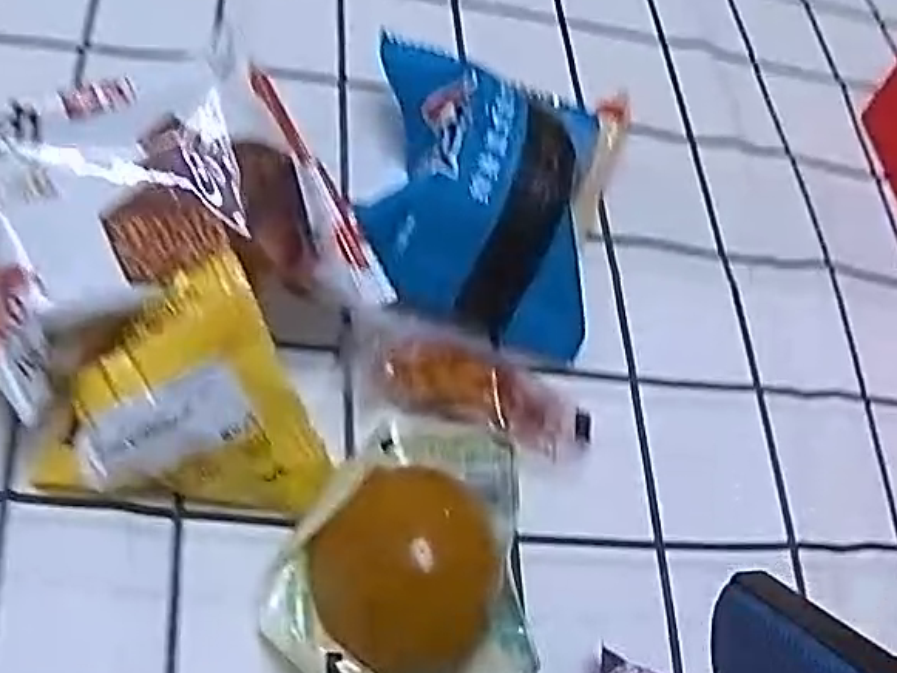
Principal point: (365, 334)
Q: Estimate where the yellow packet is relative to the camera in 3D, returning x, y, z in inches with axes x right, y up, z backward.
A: (-1.2, -0.7, -8.6)
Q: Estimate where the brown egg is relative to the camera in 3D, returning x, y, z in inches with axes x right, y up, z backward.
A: (0.4, -1.9, -8.3)
